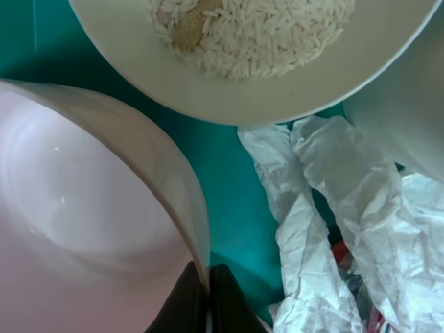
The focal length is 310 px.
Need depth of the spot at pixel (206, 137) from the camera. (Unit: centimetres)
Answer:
16.1cm.
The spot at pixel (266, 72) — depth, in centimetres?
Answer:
About 13.3cm from the camera.
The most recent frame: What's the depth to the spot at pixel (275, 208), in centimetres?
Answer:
15.2cm.
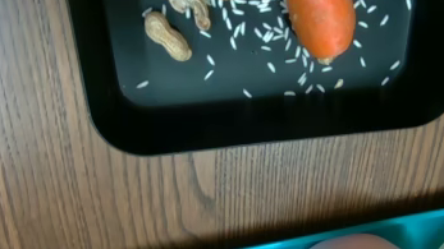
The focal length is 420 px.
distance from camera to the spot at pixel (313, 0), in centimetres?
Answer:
19.3cm, roughly.
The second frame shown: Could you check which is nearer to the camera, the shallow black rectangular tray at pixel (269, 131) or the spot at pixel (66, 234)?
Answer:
The shallow black rectangular tray at pixel (269, 131), I think.
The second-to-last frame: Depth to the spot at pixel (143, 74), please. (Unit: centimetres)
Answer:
10.9cm.
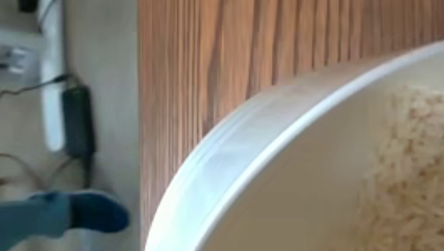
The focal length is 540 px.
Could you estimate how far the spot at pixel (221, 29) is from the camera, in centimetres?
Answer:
32.0cm, roughly.
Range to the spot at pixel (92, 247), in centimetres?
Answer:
Around 152.4cm.
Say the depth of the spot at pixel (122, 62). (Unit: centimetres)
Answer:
146.2cm, roughly.
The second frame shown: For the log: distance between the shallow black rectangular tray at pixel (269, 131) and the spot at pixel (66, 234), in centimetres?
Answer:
14.2cm
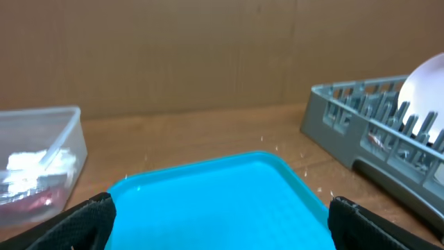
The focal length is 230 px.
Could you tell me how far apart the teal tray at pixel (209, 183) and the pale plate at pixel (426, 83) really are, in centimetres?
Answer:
Somewhere around 50.2cm.
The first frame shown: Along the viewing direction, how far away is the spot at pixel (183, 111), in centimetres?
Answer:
Around 10.5cm.
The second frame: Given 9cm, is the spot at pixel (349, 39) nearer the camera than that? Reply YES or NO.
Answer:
NO
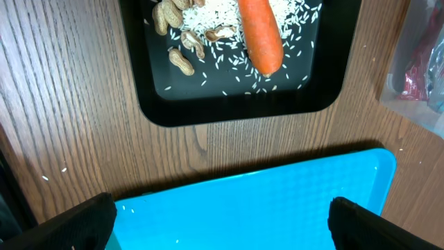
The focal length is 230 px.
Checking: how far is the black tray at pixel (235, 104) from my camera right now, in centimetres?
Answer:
I'd say 23.1cm.
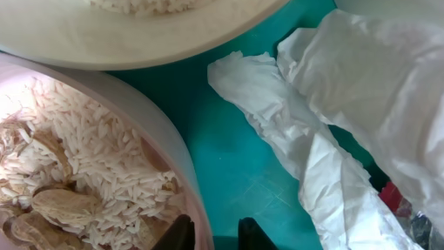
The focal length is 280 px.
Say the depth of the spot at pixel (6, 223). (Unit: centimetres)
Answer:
Depth: 11.8cm.
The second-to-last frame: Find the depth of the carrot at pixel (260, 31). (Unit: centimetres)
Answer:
The carrot at pixel (260, 31) sits about 18.7cm away.
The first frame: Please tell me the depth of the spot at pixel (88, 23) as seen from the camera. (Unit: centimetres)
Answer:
Its depth is about 9.8cm.
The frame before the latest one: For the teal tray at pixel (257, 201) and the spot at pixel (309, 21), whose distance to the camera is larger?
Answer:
The farther one is the teal tray at pixel (257, 201).
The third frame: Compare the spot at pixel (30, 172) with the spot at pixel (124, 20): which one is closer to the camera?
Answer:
It looks like the spot at pixel (124, 20) is nearer.
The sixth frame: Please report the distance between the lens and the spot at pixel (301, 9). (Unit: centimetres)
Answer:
It's about 9.9cm away.
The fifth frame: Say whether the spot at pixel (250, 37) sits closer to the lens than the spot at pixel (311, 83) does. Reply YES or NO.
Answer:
YES
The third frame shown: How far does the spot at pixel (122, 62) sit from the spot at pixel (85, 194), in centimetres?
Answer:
About 37.0cm apart.
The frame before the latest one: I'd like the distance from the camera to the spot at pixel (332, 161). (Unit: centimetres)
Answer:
The spot at pixel (332, 161) sits about 30.9cm away.
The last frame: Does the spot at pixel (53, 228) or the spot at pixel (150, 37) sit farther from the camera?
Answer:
My answer is the spot at pixel (53, 228).
